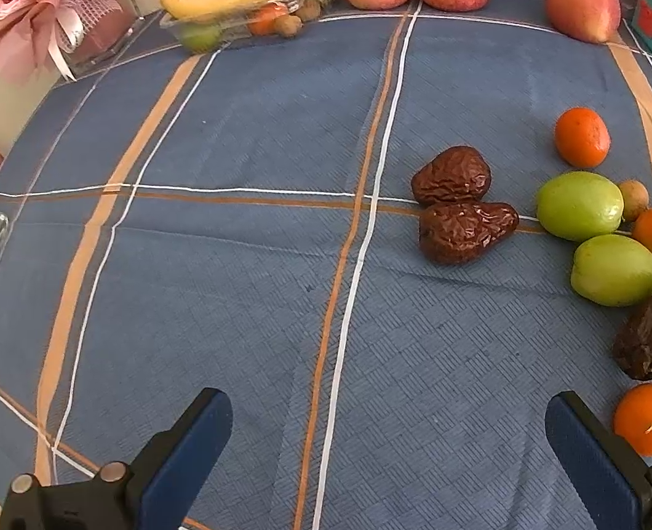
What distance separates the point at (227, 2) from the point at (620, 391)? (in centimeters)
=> 42.9 cm
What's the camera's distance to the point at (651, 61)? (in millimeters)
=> 218 mm
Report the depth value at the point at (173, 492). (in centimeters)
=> 7.0 cm
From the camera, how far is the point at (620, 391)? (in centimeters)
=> 13.9 cm
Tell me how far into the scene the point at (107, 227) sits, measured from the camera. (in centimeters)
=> 27.2 cm
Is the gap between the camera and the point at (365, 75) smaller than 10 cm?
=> no
